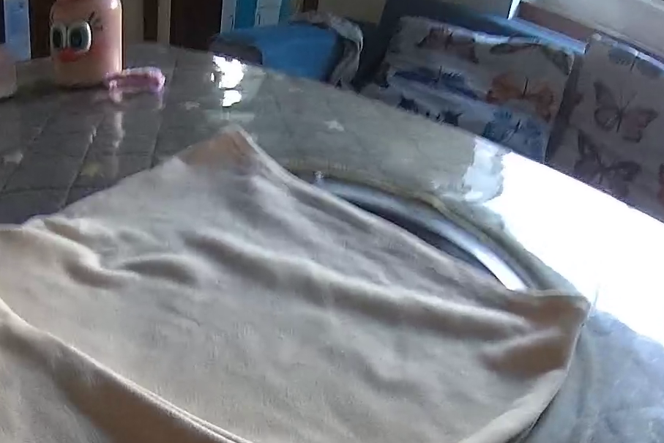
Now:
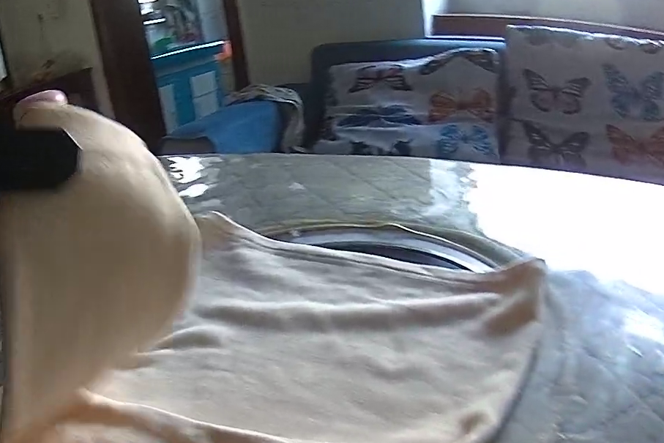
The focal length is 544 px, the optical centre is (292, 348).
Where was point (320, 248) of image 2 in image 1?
[343, 202]
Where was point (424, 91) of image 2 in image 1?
[490, 69]
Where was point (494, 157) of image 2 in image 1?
[540, 157]
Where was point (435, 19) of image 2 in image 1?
[521, 4]
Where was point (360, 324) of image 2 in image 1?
[364, 308]
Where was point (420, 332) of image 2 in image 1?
[430, 339]
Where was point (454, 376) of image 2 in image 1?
[455, 408]
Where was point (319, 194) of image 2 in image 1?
[357, 141]
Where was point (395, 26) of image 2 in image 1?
out of view
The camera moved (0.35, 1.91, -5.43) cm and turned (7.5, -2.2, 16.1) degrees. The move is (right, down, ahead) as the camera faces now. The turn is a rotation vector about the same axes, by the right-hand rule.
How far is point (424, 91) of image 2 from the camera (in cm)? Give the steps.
In image 1: (490, 69)
Lens distortion: too large to triangulate
Depth ≈ 161.5 cm
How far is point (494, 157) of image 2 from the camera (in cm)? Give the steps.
In image 1: (540, 157)
Lens distortion: too large to triangulate
Depth ≈ 150.2 cm
